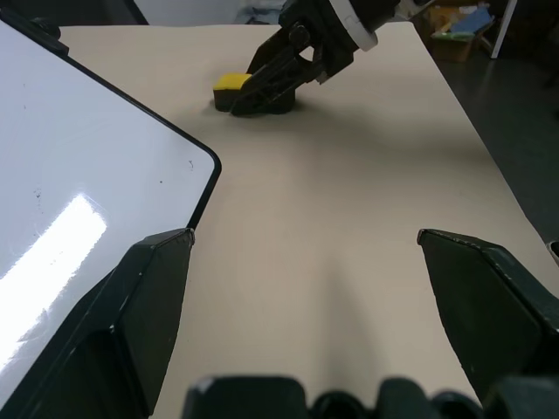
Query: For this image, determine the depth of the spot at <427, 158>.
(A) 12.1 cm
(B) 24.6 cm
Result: (B)
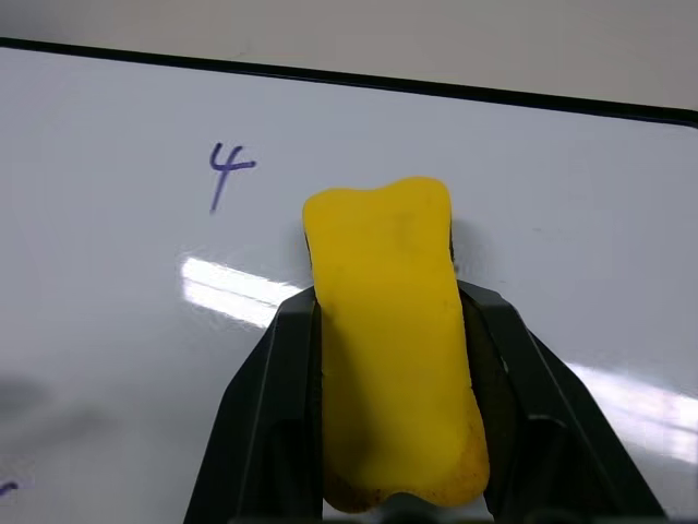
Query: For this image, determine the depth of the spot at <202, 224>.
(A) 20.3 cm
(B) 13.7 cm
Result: (B)
